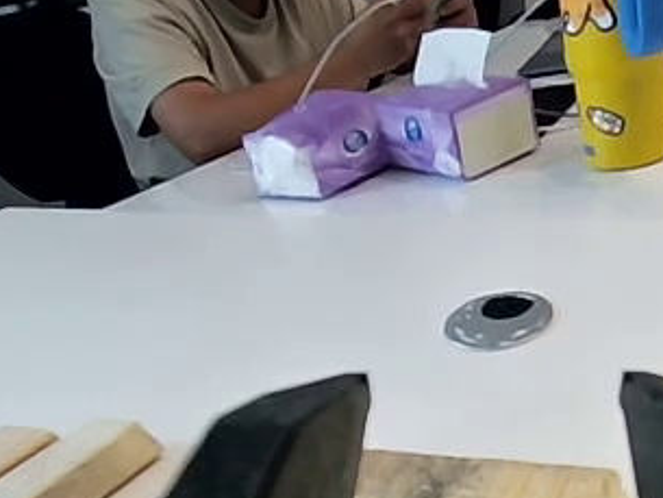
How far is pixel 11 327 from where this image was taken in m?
0.527

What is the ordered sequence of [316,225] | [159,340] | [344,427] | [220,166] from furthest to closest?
[220,166]
[316,225]
[159,340]
[344,427]

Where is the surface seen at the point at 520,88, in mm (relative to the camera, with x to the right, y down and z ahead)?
(165, -141, 590)

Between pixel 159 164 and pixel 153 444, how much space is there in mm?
860

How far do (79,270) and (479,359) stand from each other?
41.5 cm

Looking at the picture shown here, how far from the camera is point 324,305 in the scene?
0.415m

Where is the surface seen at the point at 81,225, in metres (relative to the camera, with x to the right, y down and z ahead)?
(-0.249, -0.018, 0.766)

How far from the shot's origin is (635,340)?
11.08 inches

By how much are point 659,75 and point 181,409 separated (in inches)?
15.69

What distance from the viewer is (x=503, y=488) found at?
0.188 metres

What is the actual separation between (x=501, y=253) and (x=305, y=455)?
0.360 metres

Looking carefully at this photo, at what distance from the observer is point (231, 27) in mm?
1169

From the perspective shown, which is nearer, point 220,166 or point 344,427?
point 344,427

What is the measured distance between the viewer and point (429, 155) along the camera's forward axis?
61.2 centimetres

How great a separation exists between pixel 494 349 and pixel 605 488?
137 millimetres

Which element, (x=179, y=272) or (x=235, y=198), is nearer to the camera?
(x=179, y=272)

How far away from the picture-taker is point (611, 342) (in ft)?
0.937

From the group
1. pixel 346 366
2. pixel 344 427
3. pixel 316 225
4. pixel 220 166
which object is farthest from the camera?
pixel 220 166

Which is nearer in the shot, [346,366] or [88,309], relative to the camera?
[346,366]

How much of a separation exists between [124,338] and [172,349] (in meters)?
0.049

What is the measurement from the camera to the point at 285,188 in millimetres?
667

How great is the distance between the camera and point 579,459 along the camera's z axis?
0.220 meters

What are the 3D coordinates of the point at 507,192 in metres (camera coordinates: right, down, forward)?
(0.139, -0.047, 0.526)
